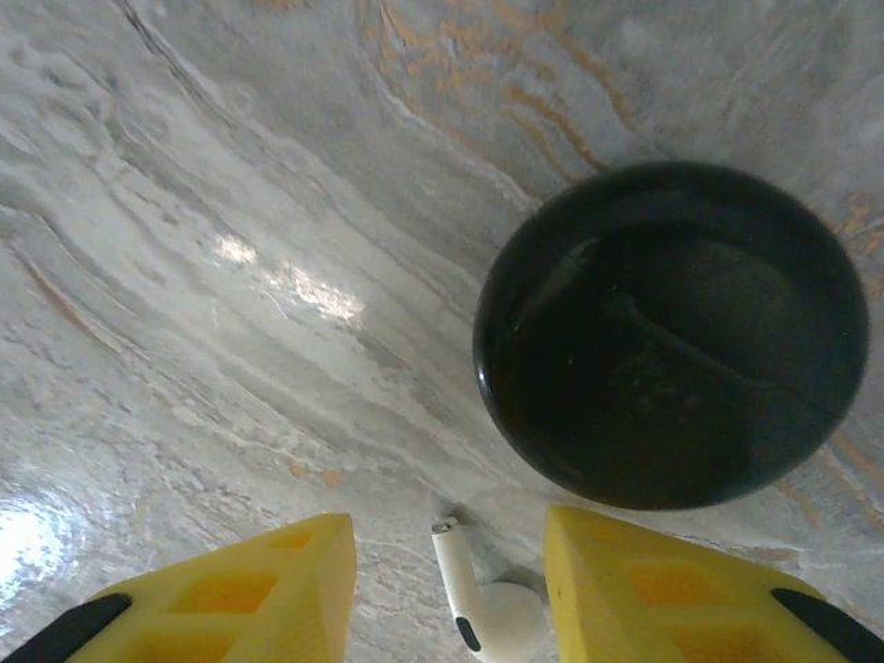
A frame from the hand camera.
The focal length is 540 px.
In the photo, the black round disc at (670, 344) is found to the right of the gripper.
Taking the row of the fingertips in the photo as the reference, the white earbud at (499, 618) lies below it.
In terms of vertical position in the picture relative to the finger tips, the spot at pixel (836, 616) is further down.
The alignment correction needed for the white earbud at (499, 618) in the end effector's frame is 1 centimeter right and 2 centimeters down.
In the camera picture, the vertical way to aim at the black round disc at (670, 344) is up.
